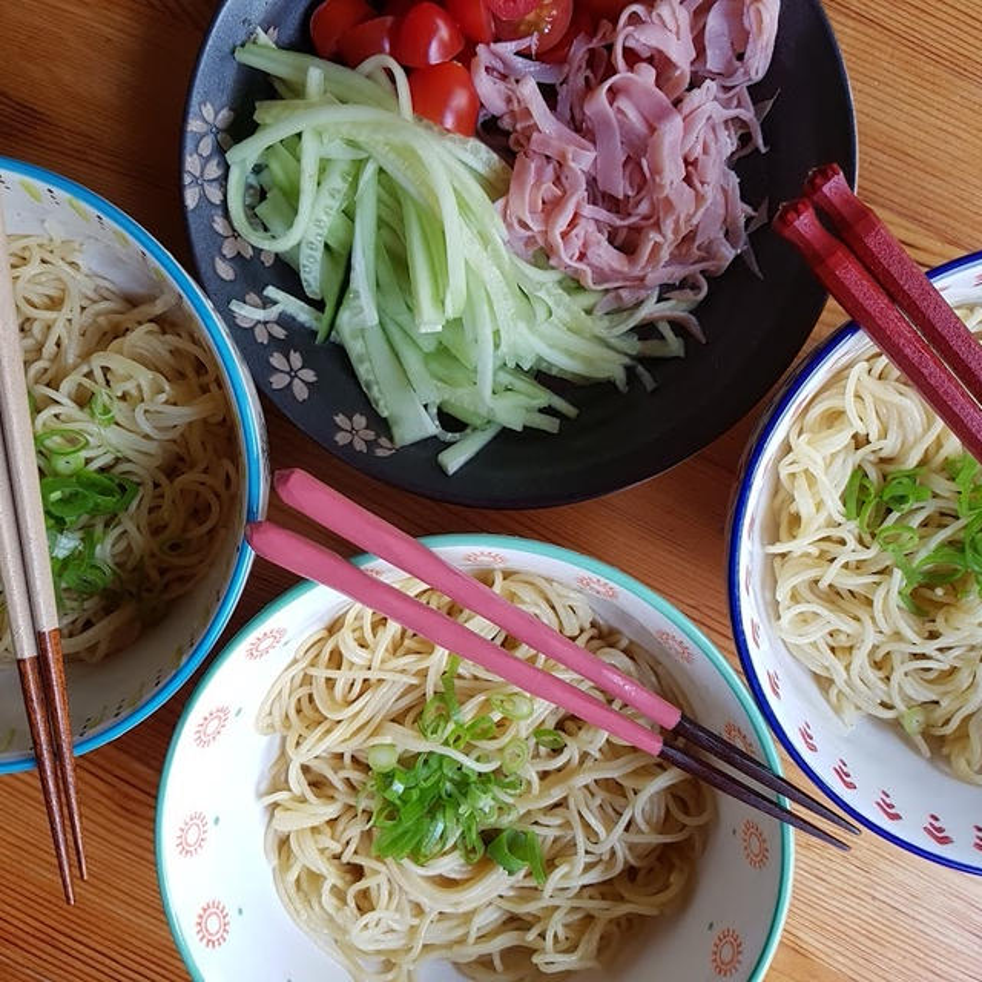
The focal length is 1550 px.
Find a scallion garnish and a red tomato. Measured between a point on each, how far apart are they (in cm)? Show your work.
Scallion garnish: pixel (453, 787), depth: about 52.0 cm
Red tomato: pixel (445, 97), depth: about 51.3 cm
Gap across the image: about 23.0 cm
Depth gap = 52.0 - 51.3 = 0.7 cm
Total distance = sqrt(gap across the image^2 + depth gap^2) = sqrt(23.0^2 + 0.7^2) = 23.0 cm
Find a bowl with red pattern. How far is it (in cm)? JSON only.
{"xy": [240, 761], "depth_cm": 50.7}
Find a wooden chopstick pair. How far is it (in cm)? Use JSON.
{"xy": [522, 631], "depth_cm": 44.5}
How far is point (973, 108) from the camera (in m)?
0.532
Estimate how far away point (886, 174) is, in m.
0.535
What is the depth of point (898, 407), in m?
0.507
